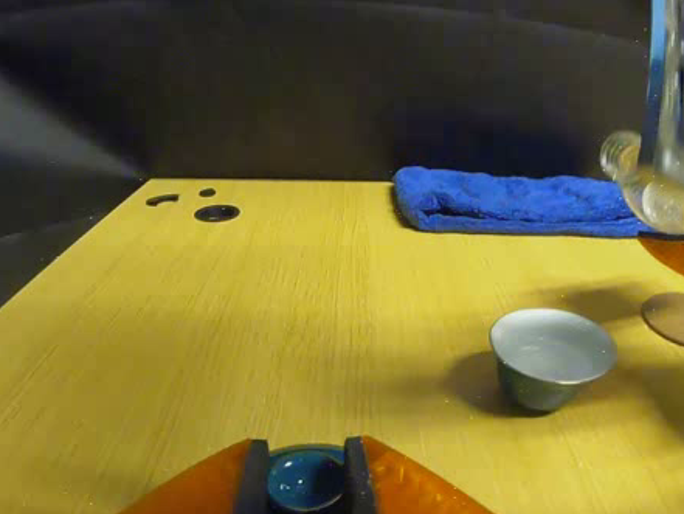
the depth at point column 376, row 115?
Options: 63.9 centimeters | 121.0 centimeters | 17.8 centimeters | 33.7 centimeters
63.9 centimeters
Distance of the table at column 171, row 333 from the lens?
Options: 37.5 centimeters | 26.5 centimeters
37.5 centimeters
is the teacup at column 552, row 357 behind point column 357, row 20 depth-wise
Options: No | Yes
No
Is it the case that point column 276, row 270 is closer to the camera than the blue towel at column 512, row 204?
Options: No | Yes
Yes
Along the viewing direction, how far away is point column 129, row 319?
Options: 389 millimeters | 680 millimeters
389 millimeters
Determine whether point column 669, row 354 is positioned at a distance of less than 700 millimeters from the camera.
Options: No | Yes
Yes
